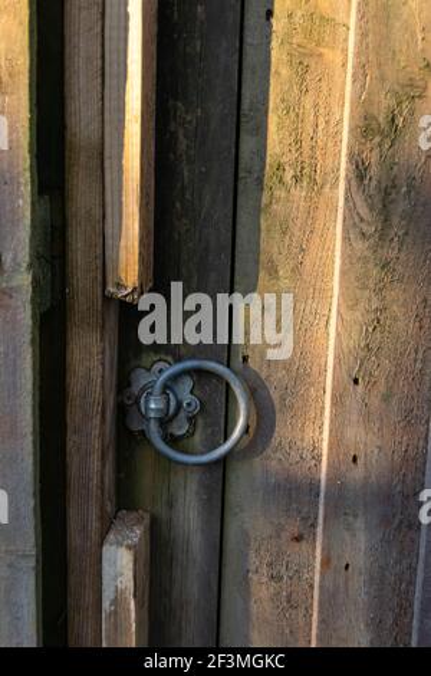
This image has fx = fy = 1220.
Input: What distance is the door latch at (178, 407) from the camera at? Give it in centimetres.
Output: Roughly 97 cm from the viewpoint.
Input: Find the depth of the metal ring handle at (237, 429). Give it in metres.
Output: Looks like 0.96 m.
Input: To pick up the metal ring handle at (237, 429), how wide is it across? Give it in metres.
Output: Around 0.08 m, I'd say.
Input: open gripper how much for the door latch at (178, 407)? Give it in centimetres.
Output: Around 10 cm, I'd say.
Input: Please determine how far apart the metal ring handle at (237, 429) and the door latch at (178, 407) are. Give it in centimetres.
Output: About 5 cm, straight-line.
